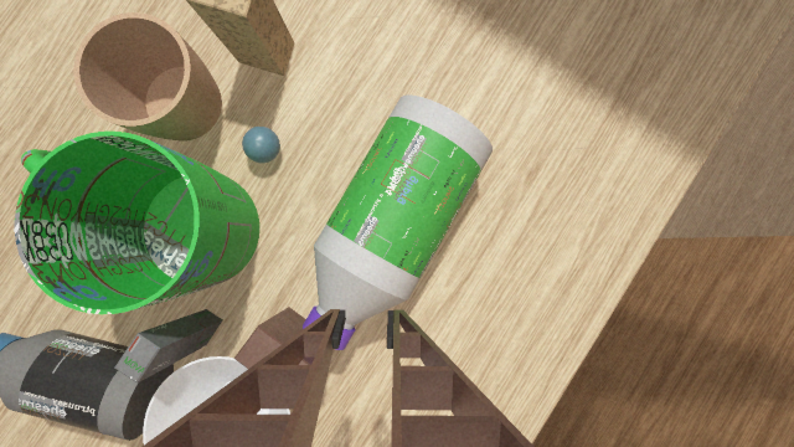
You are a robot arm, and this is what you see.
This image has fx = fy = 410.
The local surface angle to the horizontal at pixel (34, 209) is 90 deg.
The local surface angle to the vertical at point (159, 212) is 90 deg.
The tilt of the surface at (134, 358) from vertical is 90 deg.
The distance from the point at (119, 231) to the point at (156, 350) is 98 millimetres.
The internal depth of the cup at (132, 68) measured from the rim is 55 millimetres.
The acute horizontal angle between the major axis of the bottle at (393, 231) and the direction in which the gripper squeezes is 61 deg.
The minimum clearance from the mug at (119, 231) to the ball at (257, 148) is 19 millimetres.
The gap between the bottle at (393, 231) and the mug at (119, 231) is 44 millimetres.
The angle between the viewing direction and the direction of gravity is 3 deg.
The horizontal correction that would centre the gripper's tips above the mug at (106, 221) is 131 millimetres.
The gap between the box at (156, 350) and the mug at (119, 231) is 13 millimetres.
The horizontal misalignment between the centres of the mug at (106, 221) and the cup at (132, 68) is 92 millimetres.
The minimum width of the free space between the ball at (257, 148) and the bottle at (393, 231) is 60 millimetres.
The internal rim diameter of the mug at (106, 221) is 83 millimetres.
